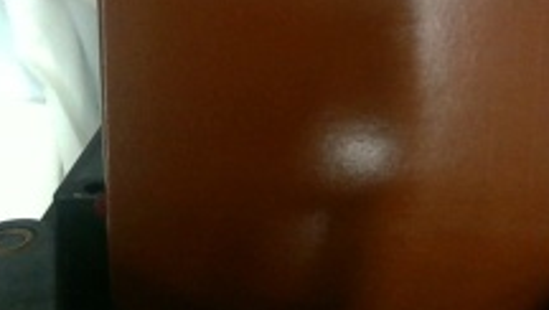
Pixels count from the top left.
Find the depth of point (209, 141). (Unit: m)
0.066 meters.
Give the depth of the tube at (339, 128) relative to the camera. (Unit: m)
About 0.067 meters.
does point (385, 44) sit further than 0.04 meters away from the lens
Yes
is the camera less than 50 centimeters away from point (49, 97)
Yes
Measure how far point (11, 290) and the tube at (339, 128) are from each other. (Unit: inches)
Looks like 1.7 inches.
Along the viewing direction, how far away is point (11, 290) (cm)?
Estimated at 6.3 centimeters.
